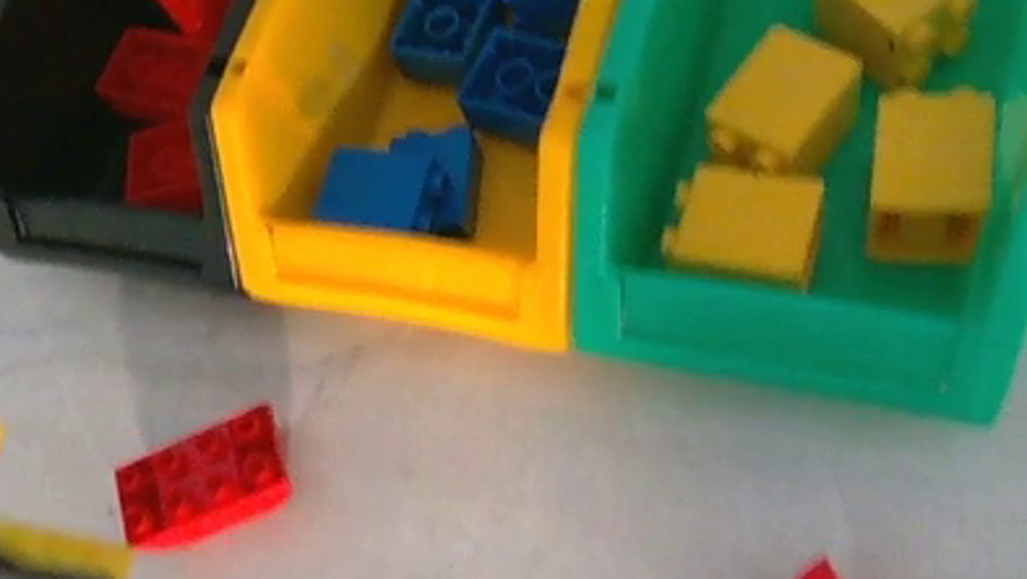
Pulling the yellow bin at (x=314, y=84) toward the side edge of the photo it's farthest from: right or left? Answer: right
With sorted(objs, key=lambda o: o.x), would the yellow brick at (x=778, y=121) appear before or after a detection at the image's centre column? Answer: after
